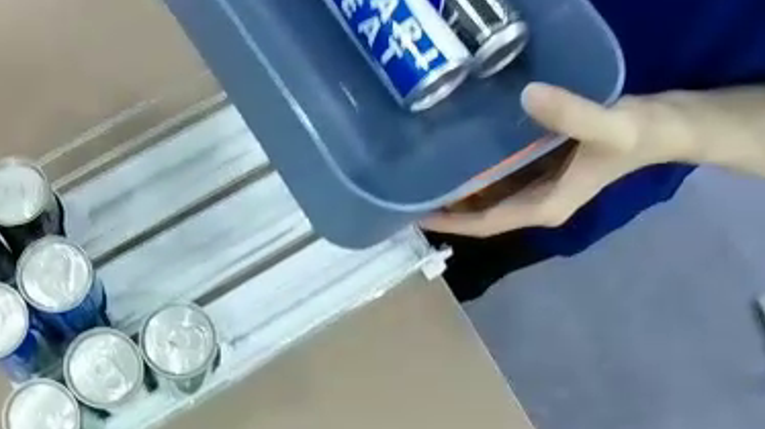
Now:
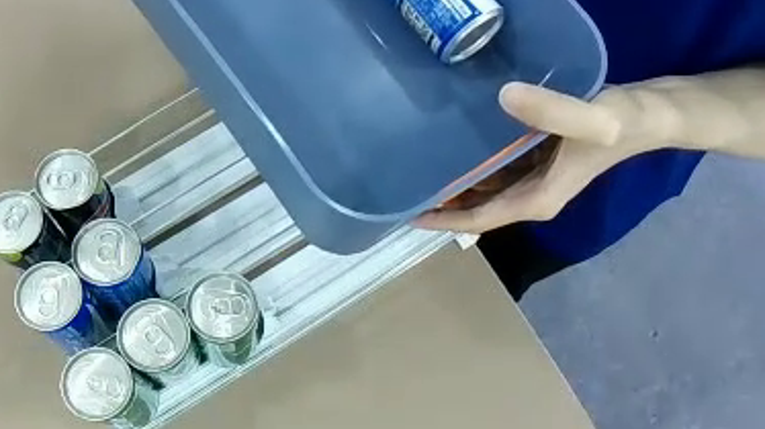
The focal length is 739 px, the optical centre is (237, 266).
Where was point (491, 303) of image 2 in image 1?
[450, 330]
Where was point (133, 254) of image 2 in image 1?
[85, 278]
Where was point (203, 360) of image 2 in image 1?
[153, 389]
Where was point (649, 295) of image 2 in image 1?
[598, 318]
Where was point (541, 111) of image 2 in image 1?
moved
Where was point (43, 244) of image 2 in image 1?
out of view
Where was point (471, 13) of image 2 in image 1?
moved
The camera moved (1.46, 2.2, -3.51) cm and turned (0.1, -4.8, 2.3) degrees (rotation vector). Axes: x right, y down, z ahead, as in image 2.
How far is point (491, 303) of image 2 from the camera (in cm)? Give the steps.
Match in image 1: (450, 330)
Lens distortion: too large to triangulate
Depth ≈ 65.7 cm
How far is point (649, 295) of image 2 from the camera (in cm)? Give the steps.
Match in image 1: (598, 318)
Lens distortion: too large to triangulate
Depth ≈ 156.9 cm
